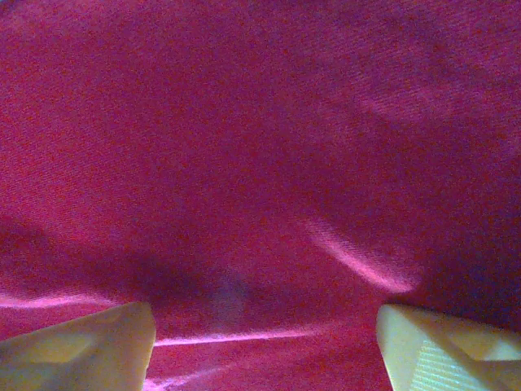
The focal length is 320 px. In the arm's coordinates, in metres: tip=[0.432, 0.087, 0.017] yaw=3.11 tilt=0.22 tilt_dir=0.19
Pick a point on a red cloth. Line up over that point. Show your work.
Red cloth: at (266, 170)
Spot straight below the gripper: (266, 317)
Gap right in the image ≈ 0.000 m
Gap up in the image ≈ 0.045 m
Image right, in the arm's axes = (cos(yaw), sin(yaw)) = (cos(3.11), sin(3.11)) = (-1.000, 0.032)
Image up, in the arm's axes = (-sin(yaw), cos(yaw)) = (-0.032, -1.000)
Move = gap right × image right + gap up × image up = 0.000 × (-1.000, 0.032) + 0.045 × (-0.032, -1.000) = (-0.001, -0.045) m
Goal = tip + move = (0.432, 0.087) + (-0.001, -0.045) = (0.431, 0.042) m
Length of the move = √((-0.001)² + (-0.045)²) = 0.045 m
Lined up already (within 0.02 m)? 0.045 ≥ 0.02, so no
